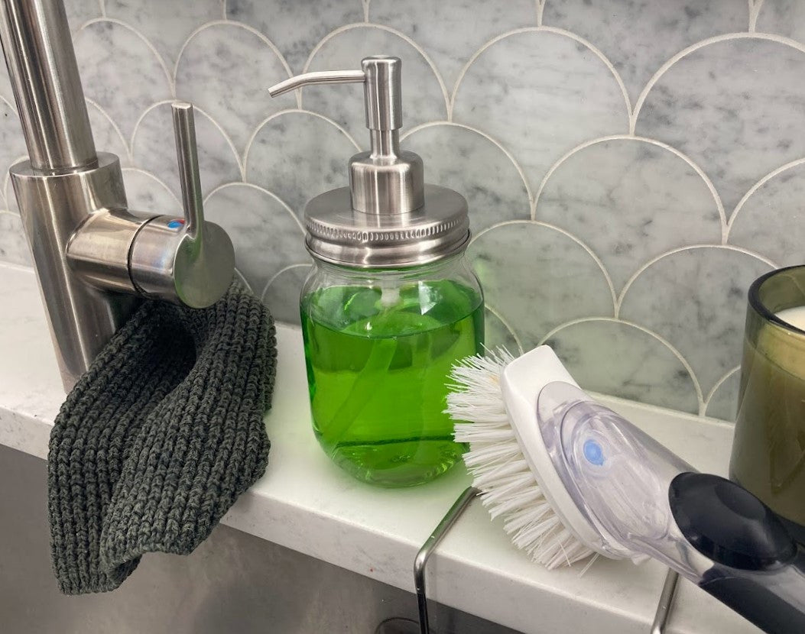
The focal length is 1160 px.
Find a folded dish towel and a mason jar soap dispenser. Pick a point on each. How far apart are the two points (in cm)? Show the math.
Folded dish towel: at (158, 438), depth ≈ 52.3 cm
Mason jar soap dispenser: at (385, 301), depth ≈ 51.4 cm
Offset across the image ≈ 12.0 cm
Depth offset = 52.3 - 51.4 = 0.9 cm
Straight-line distance = √(offset across the image² + depth offset²) = √(12.0² + 0.9²) = 12.0 cm
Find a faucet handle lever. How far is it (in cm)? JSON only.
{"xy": [188, 169], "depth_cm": 52.0}
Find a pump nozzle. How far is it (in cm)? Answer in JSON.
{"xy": [384, 123], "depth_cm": 49.4}
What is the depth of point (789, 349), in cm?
44.4
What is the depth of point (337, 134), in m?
0.591
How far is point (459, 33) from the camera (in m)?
0.538
